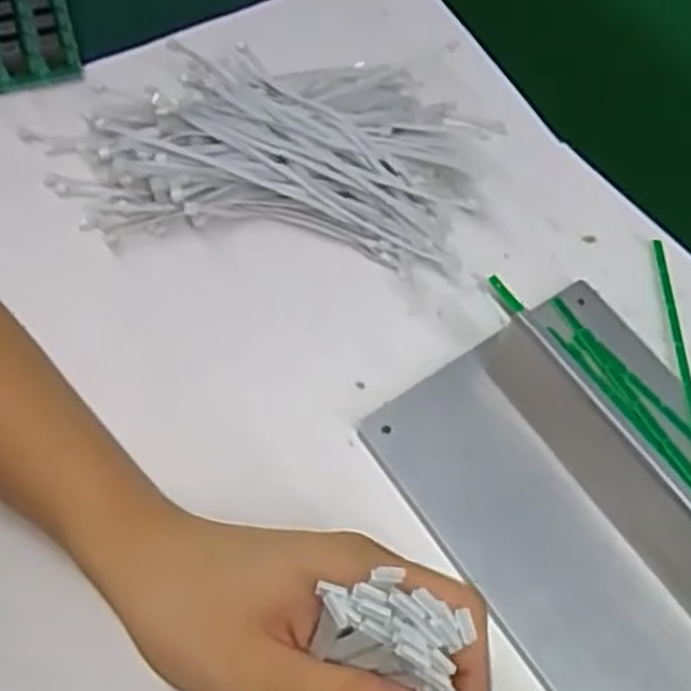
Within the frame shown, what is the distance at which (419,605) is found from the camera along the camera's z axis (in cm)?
24.4

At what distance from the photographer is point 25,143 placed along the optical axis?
424 mm

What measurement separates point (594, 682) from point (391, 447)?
12.2cm

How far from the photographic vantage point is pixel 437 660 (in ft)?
0.81

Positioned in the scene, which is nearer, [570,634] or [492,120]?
[570,634]

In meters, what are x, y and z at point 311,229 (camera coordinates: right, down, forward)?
(-0.017, -0.059, 0.403)

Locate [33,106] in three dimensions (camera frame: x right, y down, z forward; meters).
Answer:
(-0.169, -0.130, 0.432)

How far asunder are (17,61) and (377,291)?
0.24 metres

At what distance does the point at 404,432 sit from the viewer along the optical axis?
13.89 inches

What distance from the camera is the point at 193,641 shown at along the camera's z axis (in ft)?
0.87

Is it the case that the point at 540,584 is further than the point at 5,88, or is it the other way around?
the point at 5,88

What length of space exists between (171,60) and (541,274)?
228mm

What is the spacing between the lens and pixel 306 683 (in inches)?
10.27

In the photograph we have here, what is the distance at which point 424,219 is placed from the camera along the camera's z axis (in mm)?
406

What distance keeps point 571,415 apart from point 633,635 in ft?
0.30

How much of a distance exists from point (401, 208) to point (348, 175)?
0.03 m

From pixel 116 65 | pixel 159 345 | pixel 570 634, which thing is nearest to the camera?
pixel 570 634

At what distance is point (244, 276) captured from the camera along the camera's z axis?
0.40m

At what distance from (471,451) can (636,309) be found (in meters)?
0.12

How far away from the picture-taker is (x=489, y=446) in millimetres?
348

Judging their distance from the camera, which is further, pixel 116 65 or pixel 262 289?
pixel 116 65

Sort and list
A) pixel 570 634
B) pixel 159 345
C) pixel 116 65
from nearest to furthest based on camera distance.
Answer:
1. pixel 570 634
2. pixel 159 345
3. pixel 116 65

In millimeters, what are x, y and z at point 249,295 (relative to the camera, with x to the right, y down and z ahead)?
(-48, -25, 399)
